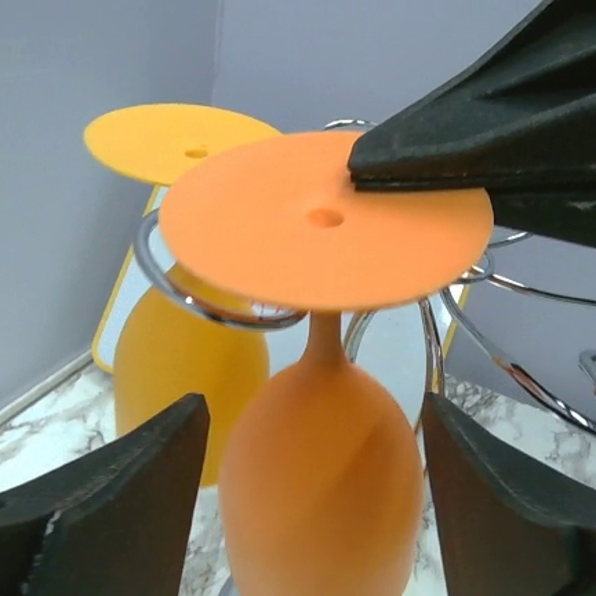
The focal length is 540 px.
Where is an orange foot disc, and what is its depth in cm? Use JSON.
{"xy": [269, 221], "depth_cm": 12.2}
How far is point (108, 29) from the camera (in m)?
0.49
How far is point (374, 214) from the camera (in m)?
0.12
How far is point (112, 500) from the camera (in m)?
0.09
